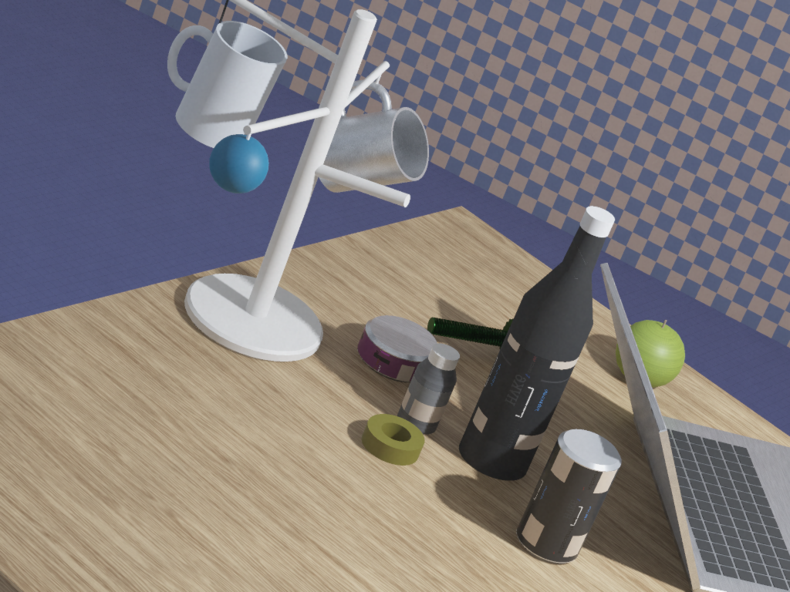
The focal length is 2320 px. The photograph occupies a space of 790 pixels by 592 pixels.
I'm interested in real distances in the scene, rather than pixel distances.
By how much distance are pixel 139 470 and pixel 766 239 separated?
10.222 feet

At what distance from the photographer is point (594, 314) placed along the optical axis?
2.782m

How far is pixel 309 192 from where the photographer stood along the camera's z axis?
240.0 cm

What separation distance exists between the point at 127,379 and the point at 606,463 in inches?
18.92

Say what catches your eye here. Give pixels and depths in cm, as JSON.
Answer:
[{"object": "can", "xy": [394, 347], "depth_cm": 247.1}]

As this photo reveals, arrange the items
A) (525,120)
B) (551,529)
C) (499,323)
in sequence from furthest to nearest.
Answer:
(525,120) → (499,323) → (551,529)

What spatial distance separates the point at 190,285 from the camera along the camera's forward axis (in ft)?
8.147

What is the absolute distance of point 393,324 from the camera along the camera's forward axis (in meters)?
2.514

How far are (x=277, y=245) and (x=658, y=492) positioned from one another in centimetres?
48.2

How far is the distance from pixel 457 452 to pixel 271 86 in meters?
0.424

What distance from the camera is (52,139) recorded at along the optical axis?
4.797 meters

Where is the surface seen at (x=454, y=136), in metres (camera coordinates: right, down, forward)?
(0.137, -0.364, 5.304)

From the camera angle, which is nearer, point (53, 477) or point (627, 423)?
point (53, 477)

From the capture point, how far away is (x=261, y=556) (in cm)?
212.4

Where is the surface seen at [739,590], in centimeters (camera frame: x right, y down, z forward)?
(34.6, 29.6, 233.5)

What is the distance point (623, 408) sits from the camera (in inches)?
102.51

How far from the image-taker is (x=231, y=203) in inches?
189.97

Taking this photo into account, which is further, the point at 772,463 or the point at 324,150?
the point at 772,463
